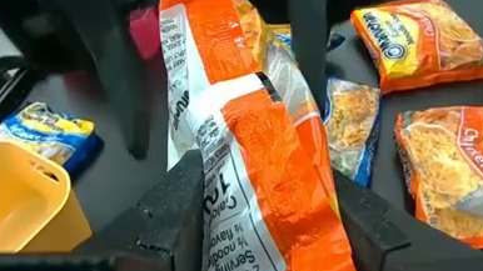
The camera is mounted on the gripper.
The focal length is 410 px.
From the camera's view, does the gripper sit left or right of the orange bin at (16, 214)? Answer in JSON.
Answer:
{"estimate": "right"}
Is it true that advancing the gripper 12 cm would make its fingertips overshoot the orange bin at (16, 214)? Answer in JSON.
Answer:
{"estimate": false}
